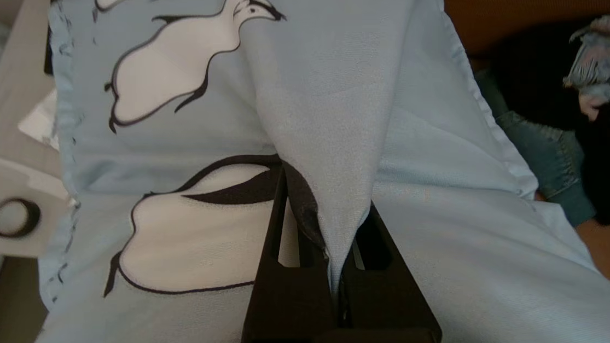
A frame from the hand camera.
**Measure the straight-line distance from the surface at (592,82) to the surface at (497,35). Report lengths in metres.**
Around 0.148m, point to point.

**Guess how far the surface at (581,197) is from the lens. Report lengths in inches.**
The depth is 20.5in.

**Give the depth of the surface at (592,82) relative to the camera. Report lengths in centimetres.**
The surface at (592,82) sits about 50.4cm away.

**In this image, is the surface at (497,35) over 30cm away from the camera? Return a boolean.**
True

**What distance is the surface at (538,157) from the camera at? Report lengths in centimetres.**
Estimated at 53.2cm.

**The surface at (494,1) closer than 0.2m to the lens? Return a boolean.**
False

